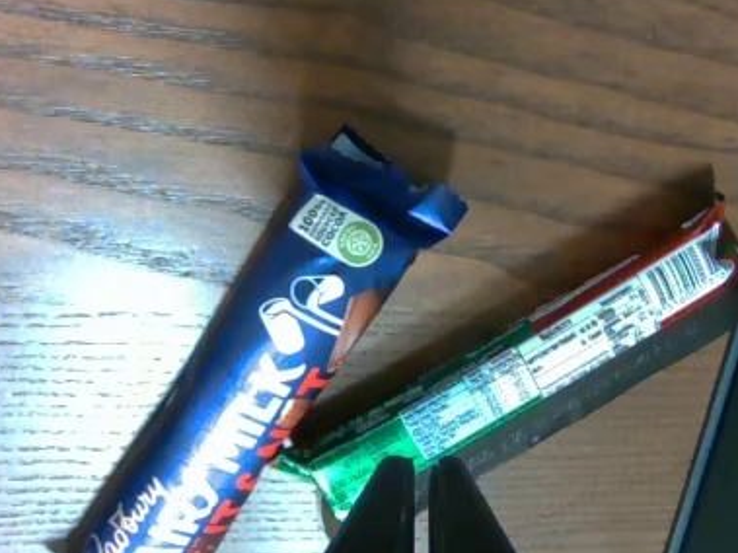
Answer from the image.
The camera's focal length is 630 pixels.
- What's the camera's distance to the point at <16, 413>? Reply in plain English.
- The camera is separated from the point at <16, 413> by 15.9 cm.
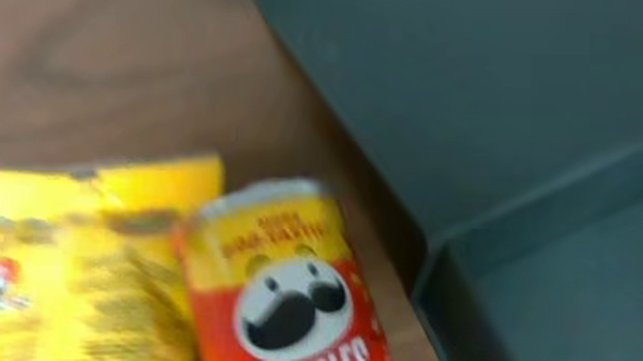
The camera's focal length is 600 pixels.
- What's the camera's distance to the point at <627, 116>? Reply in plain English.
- The camera is separated from the point at <627, 116> by 20.7 cm.
